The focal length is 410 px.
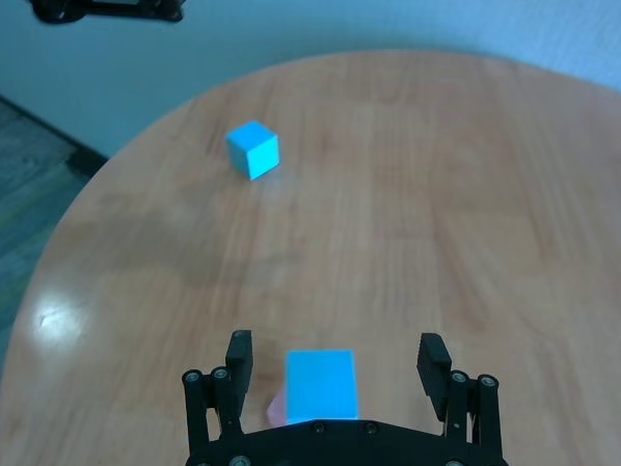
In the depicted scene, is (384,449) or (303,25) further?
(303,25)

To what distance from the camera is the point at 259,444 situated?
0.100m

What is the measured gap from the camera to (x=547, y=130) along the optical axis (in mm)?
383

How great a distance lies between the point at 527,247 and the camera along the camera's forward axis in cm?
29.9

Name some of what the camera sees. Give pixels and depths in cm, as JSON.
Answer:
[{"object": "blue block", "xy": [322, 386], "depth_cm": 18.1}]

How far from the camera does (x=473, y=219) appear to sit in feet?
1.036

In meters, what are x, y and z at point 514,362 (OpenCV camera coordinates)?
(0.123, 0.078, 0.247)

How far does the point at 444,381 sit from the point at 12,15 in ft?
4.773

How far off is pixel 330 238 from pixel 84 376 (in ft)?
0.598

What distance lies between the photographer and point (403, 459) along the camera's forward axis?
0.317ft

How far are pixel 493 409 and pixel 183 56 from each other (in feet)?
2.772

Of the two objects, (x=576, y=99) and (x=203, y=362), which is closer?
(x=203, y=362)

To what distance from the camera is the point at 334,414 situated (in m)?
0.172

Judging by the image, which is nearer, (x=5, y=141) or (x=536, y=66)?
(x=536, y=66)

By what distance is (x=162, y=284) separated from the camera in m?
0.280

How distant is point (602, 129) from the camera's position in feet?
1.257

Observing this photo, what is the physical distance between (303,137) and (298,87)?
0.081m

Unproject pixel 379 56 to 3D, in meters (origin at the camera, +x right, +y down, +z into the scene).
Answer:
(0.078, -0.201, 0.465)
